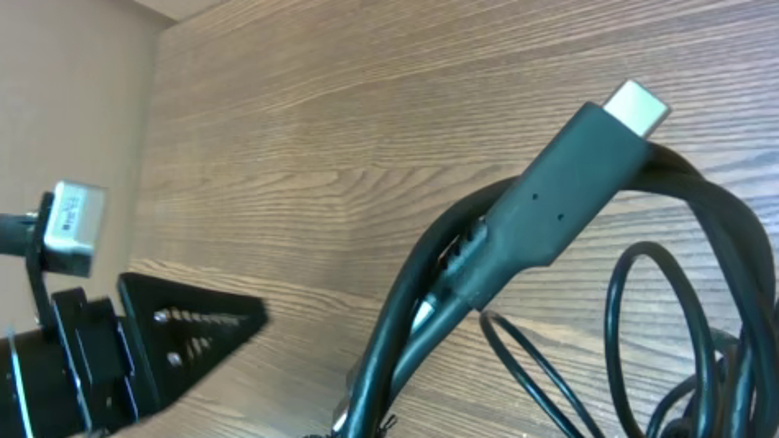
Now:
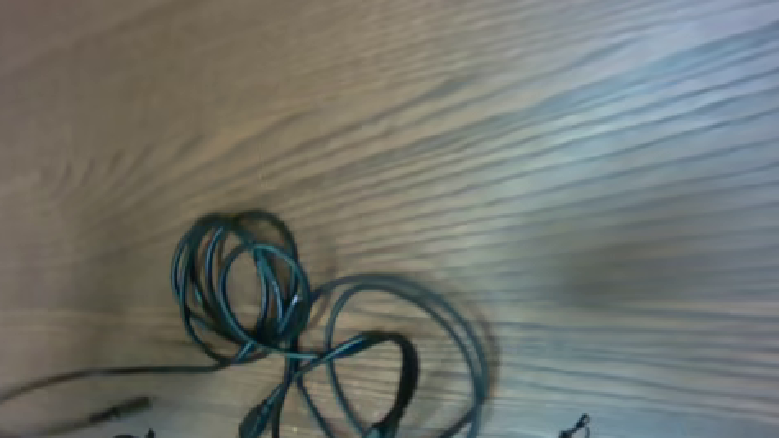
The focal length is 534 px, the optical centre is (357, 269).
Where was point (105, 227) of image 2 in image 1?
[384, 226]
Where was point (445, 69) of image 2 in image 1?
[767, 142]
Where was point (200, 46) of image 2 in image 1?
[518, 94]
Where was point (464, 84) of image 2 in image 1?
out of view
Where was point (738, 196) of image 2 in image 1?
out of view
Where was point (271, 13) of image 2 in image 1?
[595, 76]
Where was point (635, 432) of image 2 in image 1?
out of view
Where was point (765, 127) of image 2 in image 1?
out of view
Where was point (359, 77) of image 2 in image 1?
[673, 138]
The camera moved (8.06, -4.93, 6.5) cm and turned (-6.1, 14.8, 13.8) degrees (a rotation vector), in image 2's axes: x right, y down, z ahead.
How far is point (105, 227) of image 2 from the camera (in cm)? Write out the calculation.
Same point in image 1: (384, 226)
Lens distortion: small
Corrected for the turn = (384, 226) rotated by (6.1, -14.8, -13.8) degrees = (226, 178)
Parallax in x = 226 − 105 = 121 px
Pixels from centre = 226 − 357 = -131 px
Depth = (focal length × move right − pixels from centre × move ahead) / parallax = (534 × 8.06 − (-131) × 6.5) / 121 = (4304.04 − (-851.5)) / 121 = 5155.54 / 121 = 42.6 cm
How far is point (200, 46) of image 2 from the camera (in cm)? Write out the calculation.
Same point in image 1: (518, 94)
Lens distortion: small
Corrected for the turn = (518, 94) rotated by (6.1, -14.8, -13.8) degrees = (327, 18)
Parallax in x = 327 − 200 = 127 px
Pixels from centre = 327 − 357 = -30 px
Depth = (focal length × move right − pixels from centre × move ahead) / parallax = (534 × 8.06 − (-30) × 6.5) / 127 = (4304.04 − (-195)) / 127 = 4499.04 / 127 = 35.4 cm
